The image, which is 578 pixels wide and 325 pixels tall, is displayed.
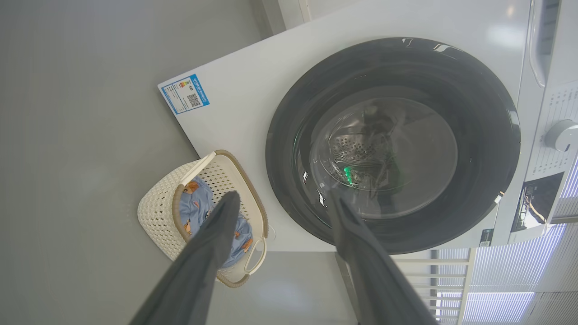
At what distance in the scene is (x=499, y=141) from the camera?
36.6cm

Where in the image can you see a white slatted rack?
(451, 279)

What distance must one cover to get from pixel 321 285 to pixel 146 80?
1.42 meters

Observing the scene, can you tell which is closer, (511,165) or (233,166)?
(511,165)

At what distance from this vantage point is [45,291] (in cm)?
29.4

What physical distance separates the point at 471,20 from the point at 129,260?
693 mm

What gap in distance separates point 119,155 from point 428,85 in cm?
57.2

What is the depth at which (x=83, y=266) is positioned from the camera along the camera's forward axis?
344 millimetres

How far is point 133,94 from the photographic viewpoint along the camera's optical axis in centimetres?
47.2

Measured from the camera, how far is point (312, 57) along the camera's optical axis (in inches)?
15.43

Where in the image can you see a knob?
[560, 136]

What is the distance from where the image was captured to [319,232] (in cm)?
57.3

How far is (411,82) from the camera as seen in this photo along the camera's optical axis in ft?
1.22

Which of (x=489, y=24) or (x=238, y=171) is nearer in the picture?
(x=489, y=24)

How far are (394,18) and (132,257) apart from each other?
0.62m

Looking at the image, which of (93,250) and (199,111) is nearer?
(93,250)

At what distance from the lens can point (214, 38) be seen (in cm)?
76.7

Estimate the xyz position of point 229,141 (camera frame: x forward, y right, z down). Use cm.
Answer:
(53.4, -13.9, -3.5)

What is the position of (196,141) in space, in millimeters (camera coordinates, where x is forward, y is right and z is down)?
(560, -230, -38)
